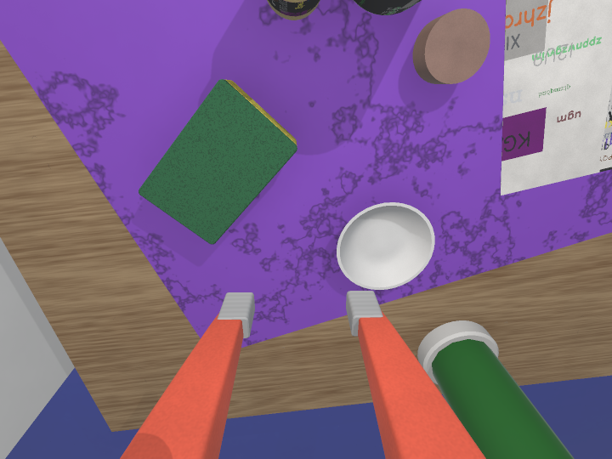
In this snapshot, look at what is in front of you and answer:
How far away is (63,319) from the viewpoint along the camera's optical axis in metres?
0.341

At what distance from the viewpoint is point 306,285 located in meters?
0.336

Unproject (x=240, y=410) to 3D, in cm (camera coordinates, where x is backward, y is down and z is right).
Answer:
(-41.5, 24.0, -8.7)

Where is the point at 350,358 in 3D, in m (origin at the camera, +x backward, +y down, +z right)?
(-0.386, 0.159, 0.055)

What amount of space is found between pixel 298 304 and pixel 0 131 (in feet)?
1.011

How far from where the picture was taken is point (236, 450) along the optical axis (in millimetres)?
1954

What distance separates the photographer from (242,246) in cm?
31.3

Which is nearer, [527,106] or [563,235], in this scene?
[527,106]

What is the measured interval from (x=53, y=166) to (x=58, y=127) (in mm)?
35

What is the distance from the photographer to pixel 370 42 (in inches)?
9.63

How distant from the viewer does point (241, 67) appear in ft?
0.812

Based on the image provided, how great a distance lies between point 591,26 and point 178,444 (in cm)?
37.2

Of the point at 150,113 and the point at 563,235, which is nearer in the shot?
the point at 150,113

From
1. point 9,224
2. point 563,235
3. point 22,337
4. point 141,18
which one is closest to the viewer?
point 141,18

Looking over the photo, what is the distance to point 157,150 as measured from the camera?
27.0 cm

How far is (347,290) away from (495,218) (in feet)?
0.549

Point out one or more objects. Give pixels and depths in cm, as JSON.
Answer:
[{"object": "sponge", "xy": [218, 162], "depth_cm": 24.1}, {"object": "bowl", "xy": [385, 246], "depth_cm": 31.6}, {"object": "cylinder", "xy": [451, 47], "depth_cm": 22.7}]

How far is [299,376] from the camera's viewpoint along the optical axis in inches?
15.52
